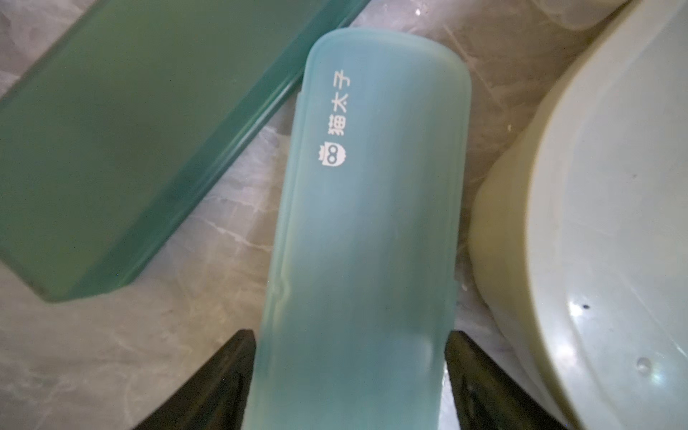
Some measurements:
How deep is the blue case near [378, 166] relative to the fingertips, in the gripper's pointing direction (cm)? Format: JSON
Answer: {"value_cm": 3.4}
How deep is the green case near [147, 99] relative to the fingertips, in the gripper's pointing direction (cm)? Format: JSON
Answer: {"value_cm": 3.9}
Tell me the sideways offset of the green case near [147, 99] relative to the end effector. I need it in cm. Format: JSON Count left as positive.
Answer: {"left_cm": 7.7}
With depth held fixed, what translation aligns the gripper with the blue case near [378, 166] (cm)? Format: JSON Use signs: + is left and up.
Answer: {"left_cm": -1.4, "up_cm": 5.8}
